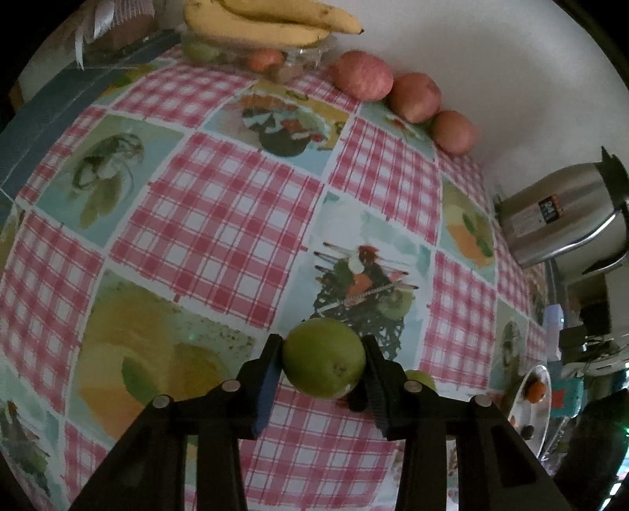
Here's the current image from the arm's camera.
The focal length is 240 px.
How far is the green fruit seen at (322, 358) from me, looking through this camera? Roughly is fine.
0.10 meters.

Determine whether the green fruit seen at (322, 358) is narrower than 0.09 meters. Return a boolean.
True

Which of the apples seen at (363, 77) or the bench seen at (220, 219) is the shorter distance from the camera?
The bench.

